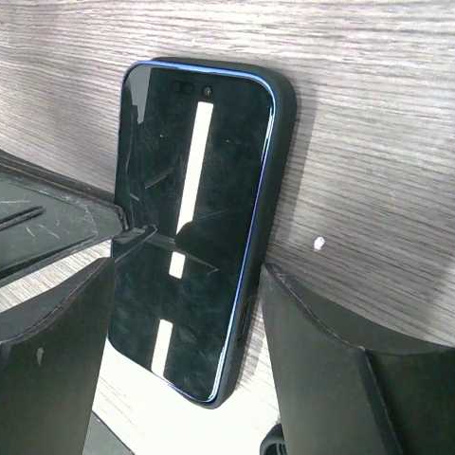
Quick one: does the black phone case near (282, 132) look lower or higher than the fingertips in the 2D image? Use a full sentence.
The black phone case near (282, 132) is higher in the 2D image.
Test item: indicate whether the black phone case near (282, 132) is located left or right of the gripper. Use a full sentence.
Compared with the jaws, the black phone case near (282, 132) is off to the right.
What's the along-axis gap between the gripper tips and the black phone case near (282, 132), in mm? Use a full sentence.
Moving straight along its axis, the tool tip reaches the level of the black phone case near (282, 132) after 23 millimetres.
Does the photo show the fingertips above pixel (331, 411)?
Yes.
